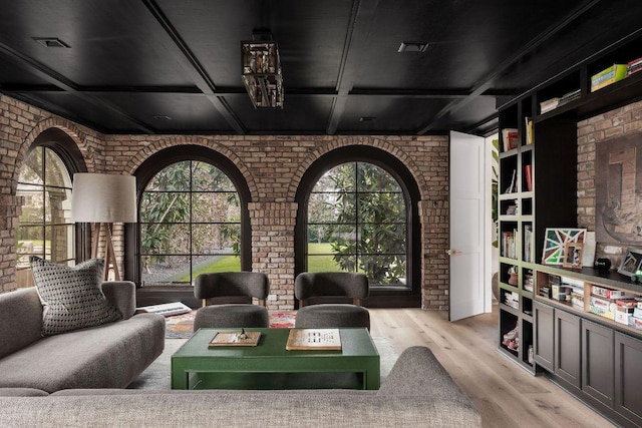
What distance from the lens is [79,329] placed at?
3521 mm

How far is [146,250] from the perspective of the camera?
6.86 meters

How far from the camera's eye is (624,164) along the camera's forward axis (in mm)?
3479

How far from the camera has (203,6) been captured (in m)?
2.71

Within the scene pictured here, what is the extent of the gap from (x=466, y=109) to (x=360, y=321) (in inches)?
109

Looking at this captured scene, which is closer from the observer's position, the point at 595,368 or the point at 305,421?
the point at 305,421

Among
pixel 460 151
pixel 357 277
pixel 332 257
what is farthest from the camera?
pixel 332 257

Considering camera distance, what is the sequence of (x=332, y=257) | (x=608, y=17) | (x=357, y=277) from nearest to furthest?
(x=608, y=17) → (x=357, y=277) → (x=332, y=257)

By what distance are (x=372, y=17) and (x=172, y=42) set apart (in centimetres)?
141

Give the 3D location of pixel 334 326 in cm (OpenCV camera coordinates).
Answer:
(12, 101, 414)

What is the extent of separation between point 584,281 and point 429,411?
2.60 metres

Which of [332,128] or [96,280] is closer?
[96,280]

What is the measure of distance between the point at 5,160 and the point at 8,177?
0.55ft

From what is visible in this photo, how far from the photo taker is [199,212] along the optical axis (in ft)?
22.5

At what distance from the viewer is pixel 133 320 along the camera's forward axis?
3.79m

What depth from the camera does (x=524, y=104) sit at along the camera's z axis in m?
4.29

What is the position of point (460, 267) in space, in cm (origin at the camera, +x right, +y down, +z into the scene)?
(185, 70, 605)

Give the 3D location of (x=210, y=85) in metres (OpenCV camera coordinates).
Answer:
(-1.03, -1.20, 4.28)

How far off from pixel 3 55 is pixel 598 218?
4881 mm

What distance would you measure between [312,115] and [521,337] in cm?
331

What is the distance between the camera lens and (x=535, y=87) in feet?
13.1

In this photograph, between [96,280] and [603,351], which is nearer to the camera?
[603,351]

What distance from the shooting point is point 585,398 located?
3.31 metres
